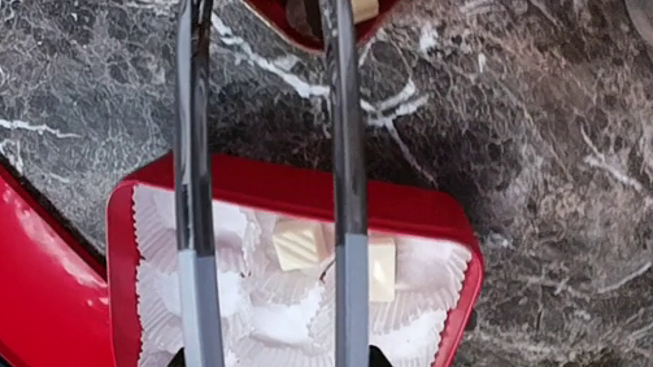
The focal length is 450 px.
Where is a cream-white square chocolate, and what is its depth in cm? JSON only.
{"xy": [299, 240], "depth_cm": 23.4}
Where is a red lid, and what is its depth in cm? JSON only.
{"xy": [20, 279], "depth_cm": 31.7}
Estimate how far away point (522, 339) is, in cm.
23.6
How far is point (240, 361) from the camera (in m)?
0.26
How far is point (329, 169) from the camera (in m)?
0.24
